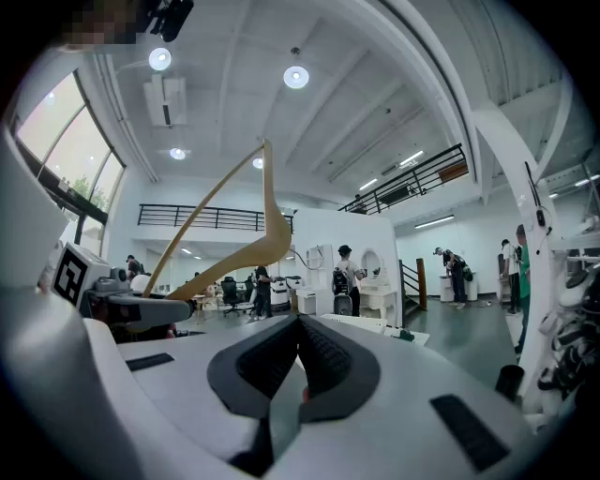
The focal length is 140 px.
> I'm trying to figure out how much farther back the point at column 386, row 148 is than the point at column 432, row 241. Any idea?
4.3ft
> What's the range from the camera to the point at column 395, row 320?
6.4ft
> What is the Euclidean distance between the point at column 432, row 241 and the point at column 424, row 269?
4.4ft
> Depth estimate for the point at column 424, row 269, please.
9.1ft
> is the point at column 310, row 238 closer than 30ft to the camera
yes
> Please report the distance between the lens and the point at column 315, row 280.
12.3ft
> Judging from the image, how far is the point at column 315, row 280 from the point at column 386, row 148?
19.4ft
